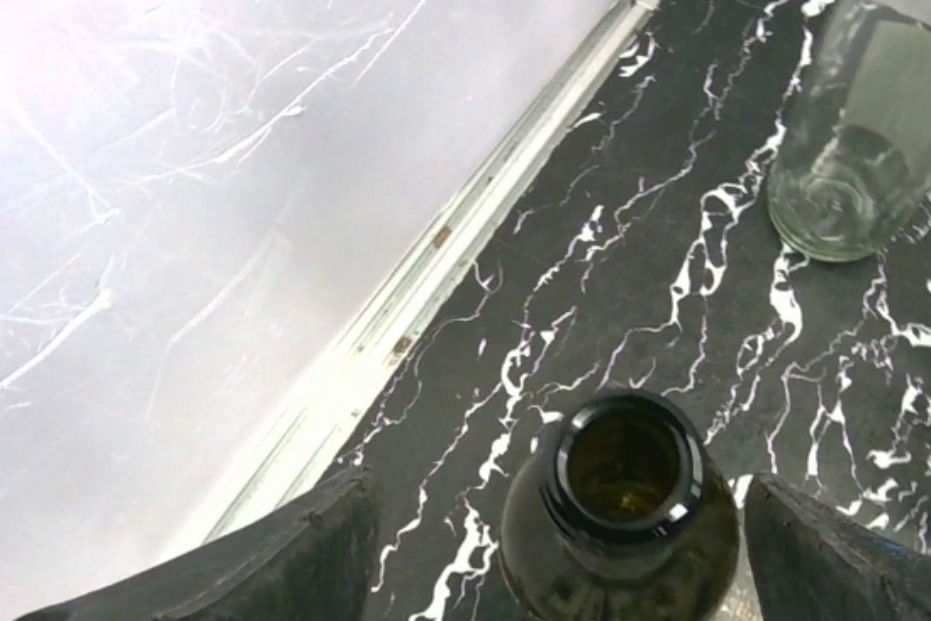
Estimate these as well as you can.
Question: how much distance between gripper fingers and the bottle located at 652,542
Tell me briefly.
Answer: From the fingertips, the distance to the bottle located at 652,542 comes to 0.036 meters.

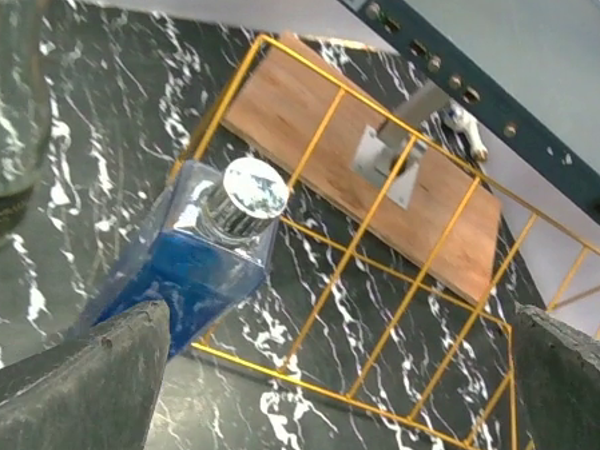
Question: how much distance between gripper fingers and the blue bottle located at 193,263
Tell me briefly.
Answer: From the fingertips, the distance to the blue bottle located at 193,263 comes to 0.163 meters.

